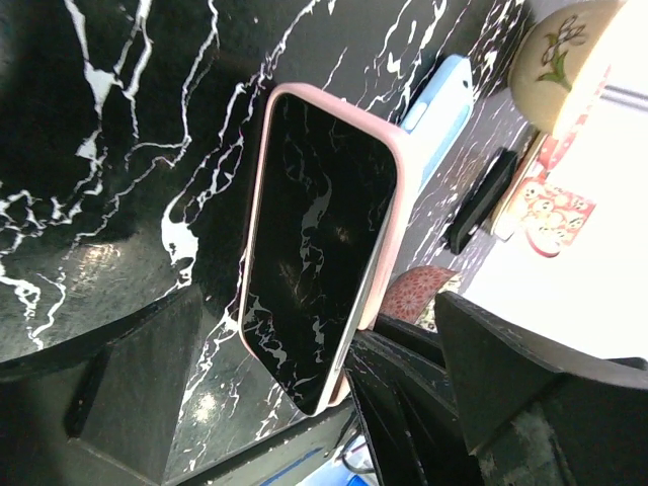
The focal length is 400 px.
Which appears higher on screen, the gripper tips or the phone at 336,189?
the phone at 336,189
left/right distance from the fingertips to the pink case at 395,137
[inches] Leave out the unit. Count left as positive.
-0.9
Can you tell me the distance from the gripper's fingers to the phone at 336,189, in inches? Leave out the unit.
1.6
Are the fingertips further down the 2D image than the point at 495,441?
no
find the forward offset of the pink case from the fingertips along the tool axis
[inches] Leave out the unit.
1.1
